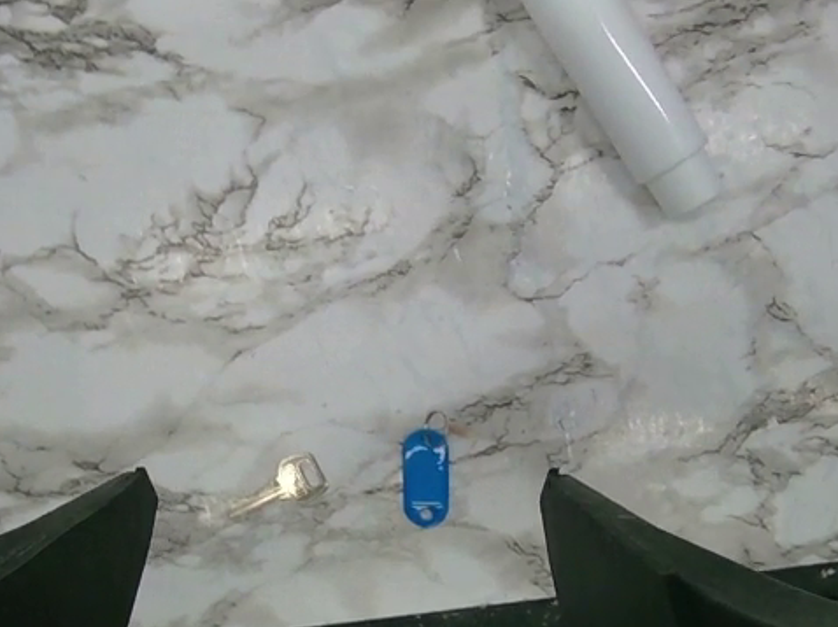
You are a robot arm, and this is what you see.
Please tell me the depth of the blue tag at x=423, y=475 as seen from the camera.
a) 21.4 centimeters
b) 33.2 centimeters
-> b
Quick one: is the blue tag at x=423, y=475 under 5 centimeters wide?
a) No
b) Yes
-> b
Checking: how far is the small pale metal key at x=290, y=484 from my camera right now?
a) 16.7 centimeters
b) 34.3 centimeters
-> b
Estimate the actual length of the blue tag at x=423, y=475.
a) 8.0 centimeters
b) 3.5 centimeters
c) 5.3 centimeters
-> c
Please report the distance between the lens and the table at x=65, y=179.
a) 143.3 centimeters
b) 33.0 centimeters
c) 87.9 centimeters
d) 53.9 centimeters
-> b
